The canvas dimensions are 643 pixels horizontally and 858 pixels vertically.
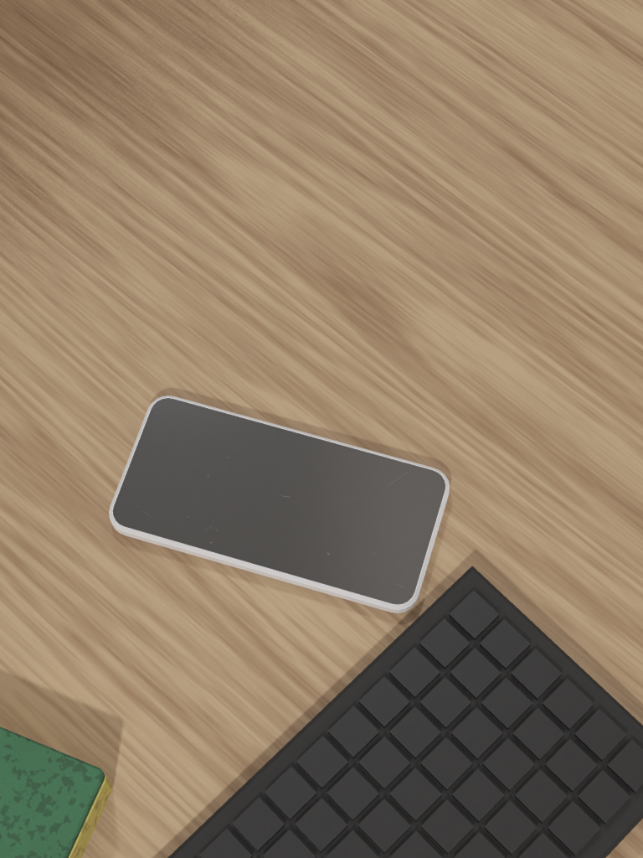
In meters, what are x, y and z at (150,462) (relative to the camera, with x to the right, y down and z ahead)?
(-0.081, 0.016, 0.766)

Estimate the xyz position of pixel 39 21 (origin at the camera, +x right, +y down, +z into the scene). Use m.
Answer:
(-0.154, -0.223, 0.883)

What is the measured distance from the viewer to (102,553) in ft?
2.48

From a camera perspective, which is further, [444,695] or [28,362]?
[28,362]

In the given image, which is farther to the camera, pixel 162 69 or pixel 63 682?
pixel 162 69

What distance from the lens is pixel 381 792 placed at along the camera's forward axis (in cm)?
69.4

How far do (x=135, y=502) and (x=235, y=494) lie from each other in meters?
0.05

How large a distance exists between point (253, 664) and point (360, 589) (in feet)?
0.20

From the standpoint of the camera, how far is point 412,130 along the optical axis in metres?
0.85

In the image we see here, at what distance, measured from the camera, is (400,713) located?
70.8 cm

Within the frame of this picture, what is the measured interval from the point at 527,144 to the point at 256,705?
0.33 metres

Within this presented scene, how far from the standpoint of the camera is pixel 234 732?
0.72 meters

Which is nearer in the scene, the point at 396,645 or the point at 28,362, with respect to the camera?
the point at 396,645

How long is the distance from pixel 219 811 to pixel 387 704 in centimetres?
8.6

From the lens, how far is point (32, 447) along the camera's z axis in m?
0.78

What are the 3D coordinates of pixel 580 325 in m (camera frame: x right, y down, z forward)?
(0.129, -0.051, 0.800)

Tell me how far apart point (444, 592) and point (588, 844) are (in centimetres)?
12.6

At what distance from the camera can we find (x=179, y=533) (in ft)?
2.46

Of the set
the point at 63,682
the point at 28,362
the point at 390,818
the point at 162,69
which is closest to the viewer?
the point at 390,818

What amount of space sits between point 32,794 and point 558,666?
0.772 feet

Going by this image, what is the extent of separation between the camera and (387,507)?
2.474ft

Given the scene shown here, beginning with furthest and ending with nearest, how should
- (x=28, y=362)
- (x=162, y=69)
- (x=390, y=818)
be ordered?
(x=162, y=69), (x=28, y=362), (x=390, y=818)

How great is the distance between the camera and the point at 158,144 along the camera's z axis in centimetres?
84.9
